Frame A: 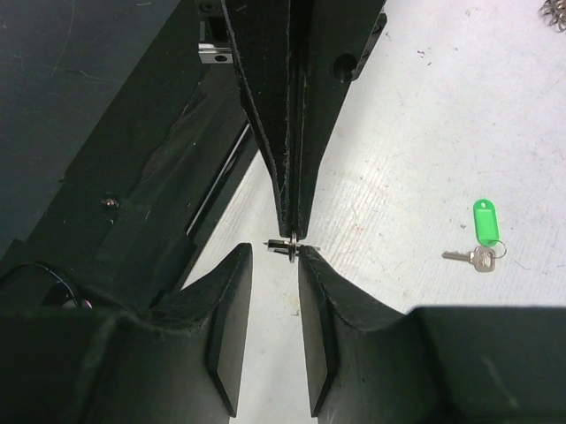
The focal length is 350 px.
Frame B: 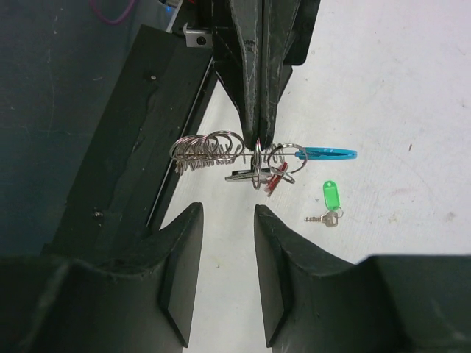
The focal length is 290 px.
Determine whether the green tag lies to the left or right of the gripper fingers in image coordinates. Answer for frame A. right
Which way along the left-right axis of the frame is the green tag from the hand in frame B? right
